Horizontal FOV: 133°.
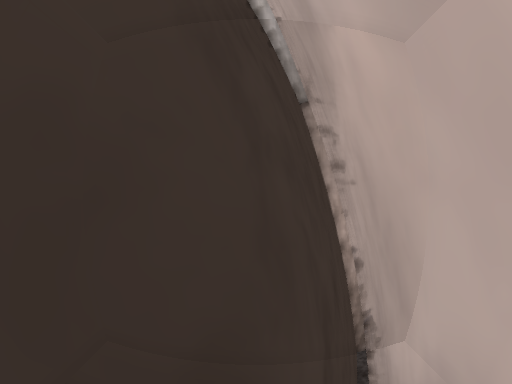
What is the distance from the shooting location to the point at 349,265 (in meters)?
1.850

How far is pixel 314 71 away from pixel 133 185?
1.295ft

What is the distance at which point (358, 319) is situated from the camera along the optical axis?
173.4cm

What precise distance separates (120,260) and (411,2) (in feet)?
0.359

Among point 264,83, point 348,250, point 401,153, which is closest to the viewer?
point 401,153

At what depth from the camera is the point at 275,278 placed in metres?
0.172

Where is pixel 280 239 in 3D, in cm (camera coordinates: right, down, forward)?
(2.4, 4.7, 21.3)

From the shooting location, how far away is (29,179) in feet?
0.112

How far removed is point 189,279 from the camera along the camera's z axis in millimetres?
83

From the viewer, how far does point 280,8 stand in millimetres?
412

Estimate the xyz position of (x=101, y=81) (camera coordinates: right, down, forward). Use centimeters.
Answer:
(-5.8, -4.1, 6.1)

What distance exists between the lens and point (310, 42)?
24.2 centimetres

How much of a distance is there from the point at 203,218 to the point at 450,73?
110mm

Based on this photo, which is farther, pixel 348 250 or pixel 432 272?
pixel 348 250

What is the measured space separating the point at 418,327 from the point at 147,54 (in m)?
0.221

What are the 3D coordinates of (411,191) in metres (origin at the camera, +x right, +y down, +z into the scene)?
(0.075, 0.000, 0.087)

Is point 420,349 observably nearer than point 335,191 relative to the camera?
Yes

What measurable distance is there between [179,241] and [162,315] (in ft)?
0.102

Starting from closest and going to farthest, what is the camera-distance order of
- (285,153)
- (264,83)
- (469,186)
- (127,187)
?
(469,186) → (127,187) → (285,153) → (264,83)

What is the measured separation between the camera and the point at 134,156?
2.86 inches

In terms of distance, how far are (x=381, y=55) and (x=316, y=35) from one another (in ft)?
0.506

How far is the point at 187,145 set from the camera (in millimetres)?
108

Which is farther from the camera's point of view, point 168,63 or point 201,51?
point 201,51
